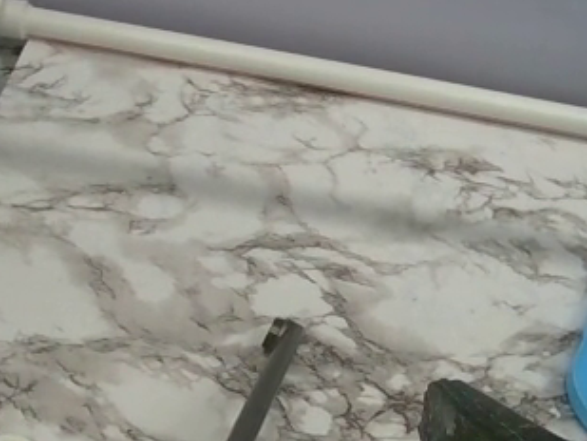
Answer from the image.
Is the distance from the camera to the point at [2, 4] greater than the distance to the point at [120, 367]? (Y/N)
Y
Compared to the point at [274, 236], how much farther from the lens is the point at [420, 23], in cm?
8.8 cm
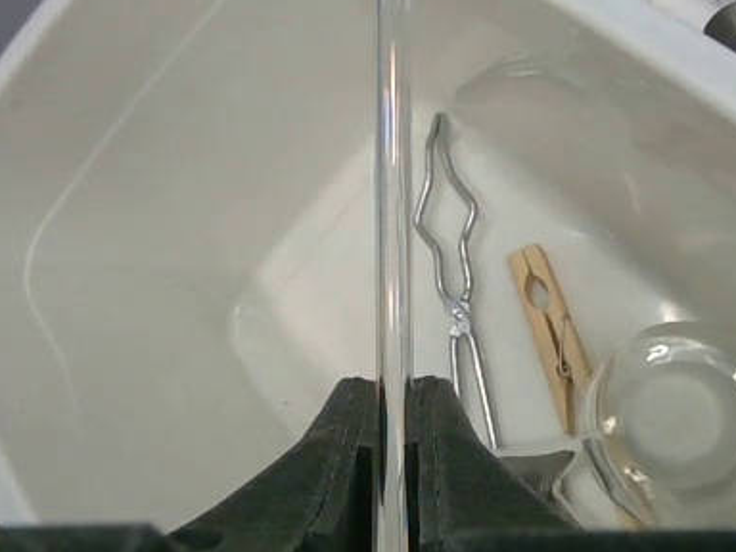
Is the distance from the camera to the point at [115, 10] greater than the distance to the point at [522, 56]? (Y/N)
Y
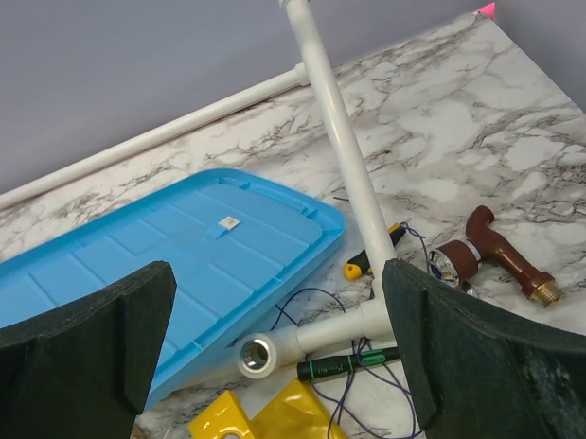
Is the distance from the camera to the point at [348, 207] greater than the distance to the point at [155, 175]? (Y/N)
N
